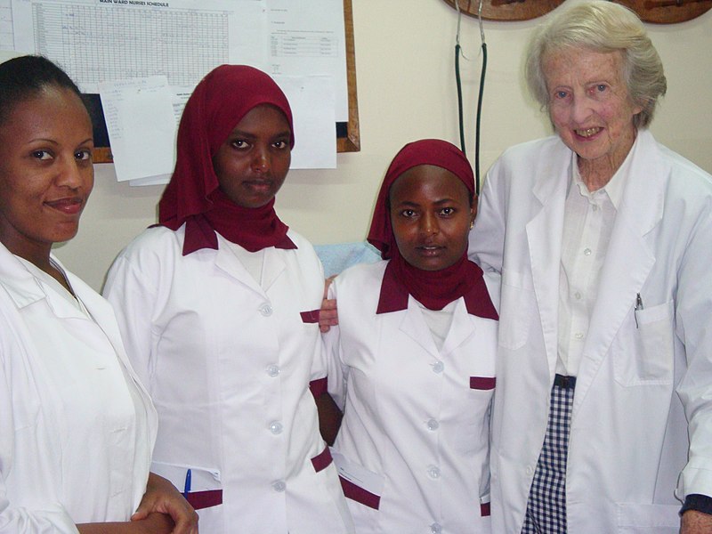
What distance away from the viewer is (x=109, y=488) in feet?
3.42

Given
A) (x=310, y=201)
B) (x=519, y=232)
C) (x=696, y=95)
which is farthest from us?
(x=696, y=95)

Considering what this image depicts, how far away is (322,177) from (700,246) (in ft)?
3.75

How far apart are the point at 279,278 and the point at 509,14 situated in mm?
1345

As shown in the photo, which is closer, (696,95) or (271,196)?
(271,196)

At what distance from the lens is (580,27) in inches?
57.0

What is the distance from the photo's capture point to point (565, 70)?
147cm

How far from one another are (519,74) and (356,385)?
52.7 inches

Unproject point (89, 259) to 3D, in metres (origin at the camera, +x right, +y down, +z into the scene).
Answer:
(-0.74, -0.02, 1.93)

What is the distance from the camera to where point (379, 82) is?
2.19 m

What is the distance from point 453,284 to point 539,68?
53 cm

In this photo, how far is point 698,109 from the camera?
8.57 feet

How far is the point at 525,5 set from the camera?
2.29 m

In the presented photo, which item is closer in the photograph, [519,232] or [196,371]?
[196,371]

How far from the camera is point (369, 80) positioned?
2.17 m

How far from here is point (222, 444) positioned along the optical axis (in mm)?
1362

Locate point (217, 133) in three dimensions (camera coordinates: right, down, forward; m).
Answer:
(-0.28, -0.27, 1.39)

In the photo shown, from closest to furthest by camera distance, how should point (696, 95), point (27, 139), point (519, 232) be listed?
point (27, 139) < point (519, 232) < point (696, 95)

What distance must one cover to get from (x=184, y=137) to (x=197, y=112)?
0.19 ft

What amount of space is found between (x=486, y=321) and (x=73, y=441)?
3.07ft

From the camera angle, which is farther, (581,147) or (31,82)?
(581,147)

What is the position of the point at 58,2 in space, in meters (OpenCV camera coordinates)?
(-0.77, -0.68, 1.79)

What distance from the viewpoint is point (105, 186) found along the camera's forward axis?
1.92 metres
